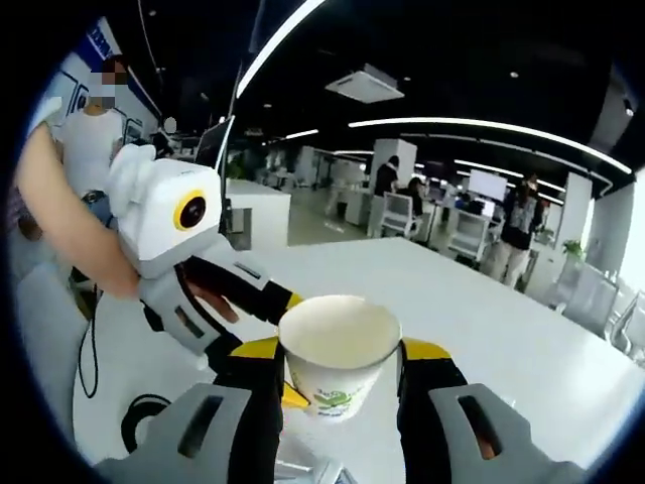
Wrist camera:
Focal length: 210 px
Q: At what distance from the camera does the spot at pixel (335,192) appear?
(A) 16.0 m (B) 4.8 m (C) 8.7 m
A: B
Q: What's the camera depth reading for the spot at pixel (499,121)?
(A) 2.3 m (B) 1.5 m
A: A
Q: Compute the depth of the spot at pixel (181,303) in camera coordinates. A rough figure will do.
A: 0.1 m
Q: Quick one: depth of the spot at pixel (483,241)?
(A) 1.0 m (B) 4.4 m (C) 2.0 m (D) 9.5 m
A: C
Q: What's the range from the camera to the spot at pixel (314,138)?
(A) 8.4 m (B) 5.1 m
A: B
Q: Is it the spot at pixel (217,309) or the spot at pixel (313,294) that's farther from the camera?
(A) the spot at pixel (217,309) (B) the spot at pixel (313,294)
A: B
